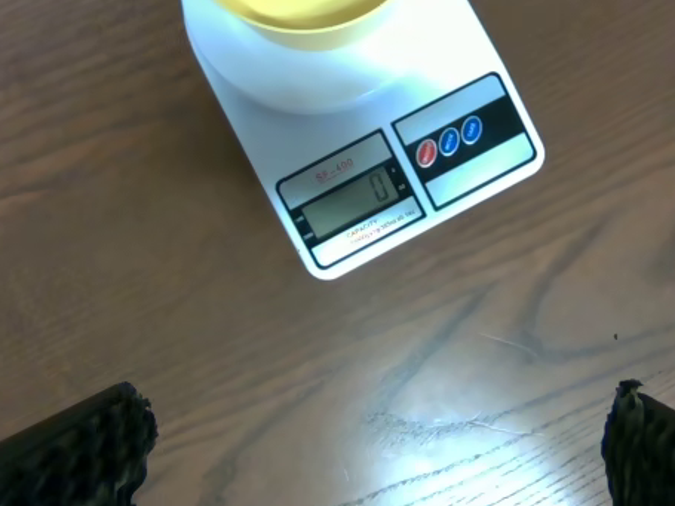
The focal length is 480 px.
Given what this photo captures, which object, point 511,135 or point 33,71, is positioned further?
point 33,71

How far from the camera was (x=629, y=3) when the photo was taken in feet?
0.91

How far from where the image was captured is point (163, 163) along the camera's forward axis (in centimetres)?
30.0

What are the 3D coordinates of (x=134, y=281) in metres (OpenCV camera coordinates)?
(-0.119, 0.017, 0.298)

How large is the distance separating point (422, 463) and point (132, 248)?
0.21 m

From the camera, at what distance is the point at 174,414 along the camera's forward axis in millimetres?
291

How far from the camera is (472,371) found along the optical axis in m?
0.28

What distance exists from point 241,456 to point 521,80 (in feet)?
0.91

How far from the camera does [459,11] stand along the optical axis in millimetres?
264

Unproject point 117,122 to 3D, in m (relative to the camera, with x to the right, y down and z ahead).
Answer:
(-0.132, -0.079, 0.304)

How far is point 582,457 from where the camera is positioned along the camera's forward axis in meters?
0.27

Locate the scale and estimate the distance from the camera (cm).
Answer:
[350,146], 26.9 cm

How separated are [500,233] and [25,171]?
288 millimetres

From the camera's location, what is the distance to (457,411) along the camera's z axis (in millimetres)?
276

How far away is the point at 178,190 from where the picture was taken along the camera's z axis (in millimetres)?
298

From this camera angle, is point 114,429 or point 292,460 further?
point 292,460

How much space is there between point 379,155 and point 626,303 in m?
0.17
